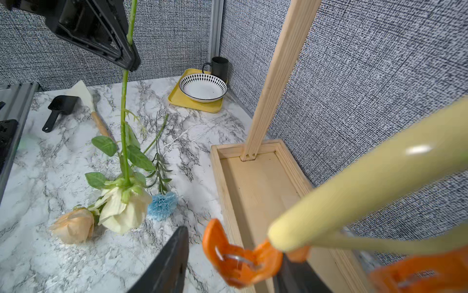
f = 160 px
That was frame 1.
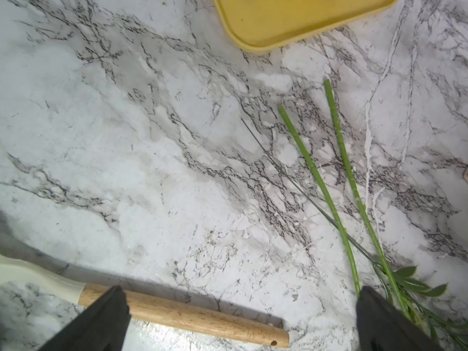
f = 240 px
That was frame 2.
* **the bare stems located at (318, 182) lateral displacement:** 8 cm to the right
